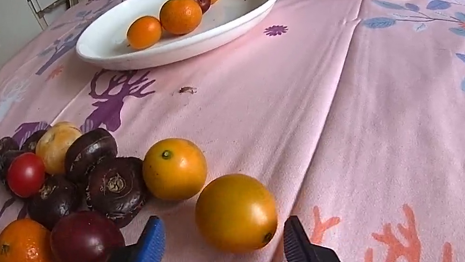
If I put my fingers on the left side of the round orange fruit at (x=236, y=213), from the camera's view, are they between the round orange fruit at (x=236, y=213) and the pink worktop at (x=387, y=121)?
No
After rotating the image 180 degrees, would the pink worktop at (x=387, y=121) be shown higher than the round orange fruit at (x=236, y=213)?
No
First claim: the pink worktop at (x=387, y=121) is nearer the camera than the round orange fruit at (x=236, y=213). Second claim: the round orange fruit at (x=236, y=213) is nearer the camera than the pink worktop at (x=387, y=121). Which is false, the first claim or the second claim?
The first claim
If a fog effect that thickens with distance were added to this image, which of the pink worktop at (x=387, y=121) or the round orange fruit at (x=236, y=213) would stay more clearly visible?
The round orange fruit
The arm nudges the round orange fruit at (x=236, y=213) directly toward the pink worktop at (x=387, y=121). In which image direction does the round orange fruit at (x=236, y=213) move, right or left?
Right
